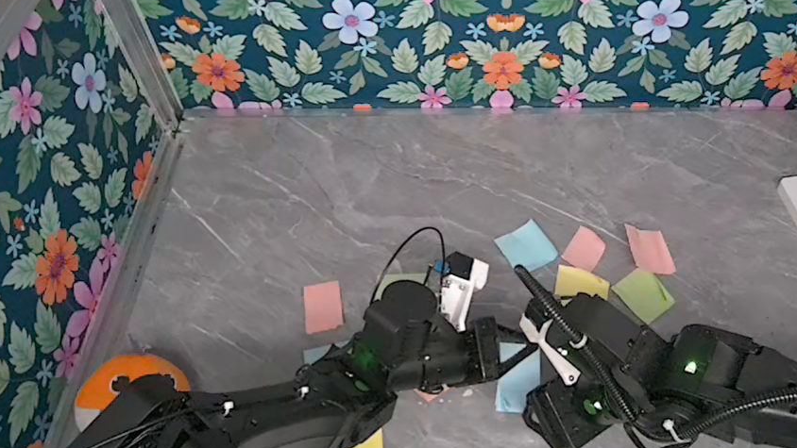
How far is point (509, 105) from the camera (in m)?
1.26
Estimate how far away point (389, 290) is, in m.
0.69
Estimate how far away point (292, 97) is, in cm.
124.3
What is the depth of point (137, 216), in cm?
114.3
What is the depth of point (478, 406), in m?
0.90
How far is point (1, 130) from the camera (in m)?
0.84
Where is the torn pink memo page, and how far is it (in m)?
(584, 250), 1.048 m
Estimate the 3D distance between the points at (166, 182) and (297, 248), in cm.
29.0
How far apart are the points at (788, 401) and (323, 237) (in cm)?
73.0
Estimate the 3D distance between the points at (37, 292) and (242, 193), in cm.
31.8
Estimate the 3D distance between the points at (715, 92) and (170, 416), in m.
1.06
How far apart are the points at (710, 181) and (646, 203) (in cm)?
11.9
